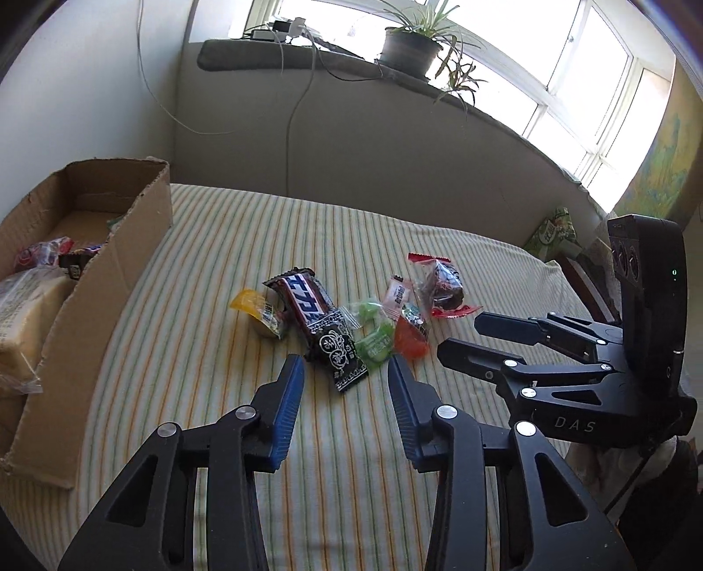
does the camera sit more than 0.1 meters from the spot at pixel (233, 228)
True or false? true
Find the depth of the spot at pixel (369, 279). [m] 0.246 meters
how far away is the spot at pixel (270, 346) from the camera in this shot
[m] 0.174 meters
